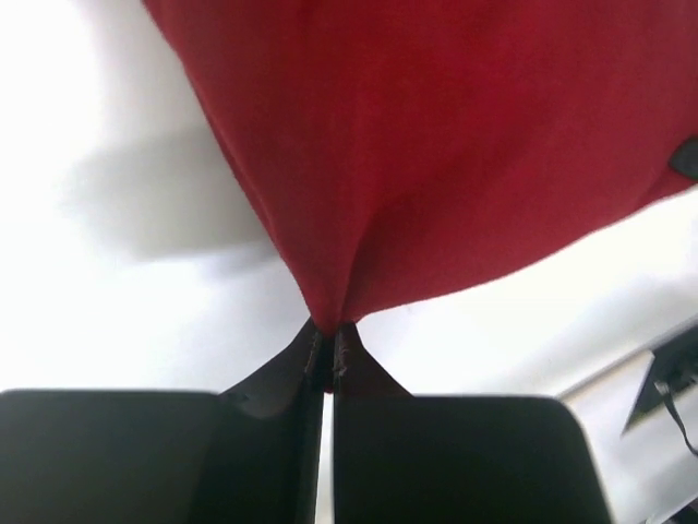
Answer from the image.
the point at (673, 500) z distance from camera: 0.732 m.
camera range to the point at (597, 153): 0.184 m.
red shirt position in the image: (436, 143)
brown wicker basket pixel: Can't see any brown wicker basket.
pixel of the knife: Can't see any knife.
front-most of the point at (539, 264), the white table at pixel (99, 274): The white table at pixel (99, 274).
